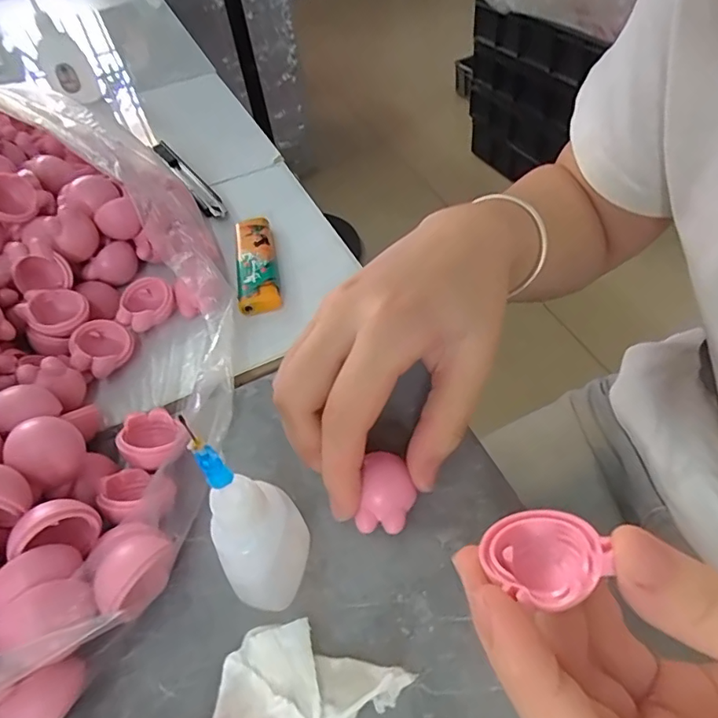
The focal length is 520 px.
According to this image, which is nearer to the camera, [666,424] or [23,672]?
[23,672]

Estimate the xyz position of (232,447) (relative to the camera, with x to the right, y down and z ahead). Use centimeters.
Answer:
(-5.9, 4.1, 24.3)

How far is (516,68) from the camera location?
1.49 metres

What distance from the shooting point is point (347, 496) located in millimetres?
201

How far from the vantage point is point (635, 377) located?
0.40 meters

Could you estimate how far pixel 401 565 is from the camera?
0.20 m

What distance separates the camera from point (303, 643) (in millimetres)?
176

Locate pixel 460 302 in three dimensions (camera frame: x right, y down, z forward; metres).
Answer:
(0.039, -0.022, 0.202)

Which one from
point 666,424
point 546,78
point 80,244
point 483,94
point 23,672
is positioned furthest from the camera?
point 483,94

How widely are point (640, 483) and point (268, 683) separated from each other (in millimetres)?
289

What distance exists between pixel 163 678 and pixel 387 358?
0.14m

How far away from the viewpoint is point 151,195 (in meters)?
0.32

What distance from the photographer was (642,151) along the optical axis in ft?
0.94

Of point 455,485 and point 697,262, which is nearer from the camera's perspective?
point 455,485

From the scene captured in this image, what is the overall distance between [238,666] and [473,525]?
0.324ft

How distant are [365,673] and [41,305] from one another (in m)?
0.24

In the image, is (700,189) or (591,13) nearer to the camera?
(700,189)

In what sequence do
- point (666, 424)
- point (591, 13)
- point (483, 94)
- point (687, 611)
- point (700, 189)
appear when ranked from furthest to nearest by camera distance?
point (483, 94) → point (591, 13) → point (666, 424) → point (700, 189) → point (687, 611)

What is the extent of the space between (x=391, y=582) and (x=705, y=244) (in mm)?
225

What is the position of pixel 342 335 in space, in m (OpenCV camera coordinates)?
(-0.006, -0.009, 0.198)

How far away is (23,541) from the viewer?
17.4 cm

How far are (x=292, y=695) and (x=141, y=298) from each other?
8.59 inches

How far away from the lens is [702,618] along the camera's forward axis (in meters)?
0.12
